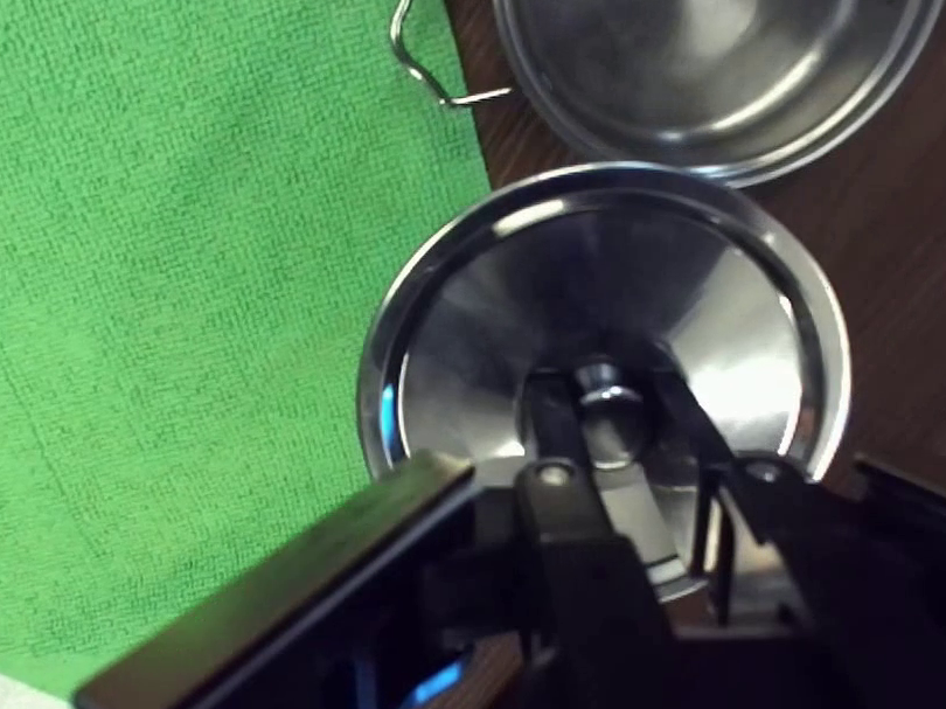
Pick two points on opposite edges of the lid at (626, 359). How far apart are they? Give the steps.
Actual size ≈ 9.7 cm
Opposite edges: (400, 272), (838, 442)
Apparent size = √((838 − 400)² + (442 − 272)²) = 470 px
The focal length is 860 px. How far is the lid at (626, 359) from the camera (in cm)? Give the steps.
Depth = focal length × actual size / apparent size = 860 × 9.7 / 470 = 17.7 cm
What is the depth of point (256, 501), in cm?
26.7
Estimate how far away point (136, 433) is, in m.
0.257
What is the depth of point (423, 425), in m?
0.183
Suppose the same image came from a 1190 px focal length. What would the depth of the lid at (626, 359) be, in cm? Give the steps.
Depth = focal length × actual size / apparent size = 1190 × 9.7 / 470 = 24.6 cm
